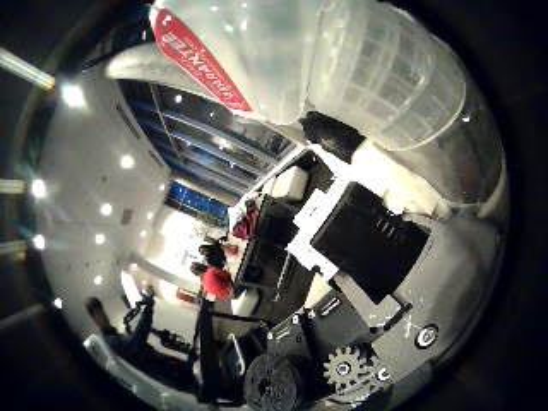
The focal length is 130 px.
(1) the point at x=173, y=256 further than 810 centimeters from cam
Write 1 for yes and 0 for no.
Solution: 0
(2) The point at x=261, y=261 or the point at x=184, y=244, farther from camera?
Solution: point at x=184, y=244
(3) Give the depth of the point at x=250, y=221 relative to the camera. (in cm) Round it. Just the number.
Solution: 131
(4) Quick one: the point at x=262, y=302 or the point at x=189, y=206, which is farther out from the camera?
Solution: point at x=189, y=206
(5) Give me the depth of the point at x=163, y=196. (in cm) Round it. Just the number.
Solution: 474
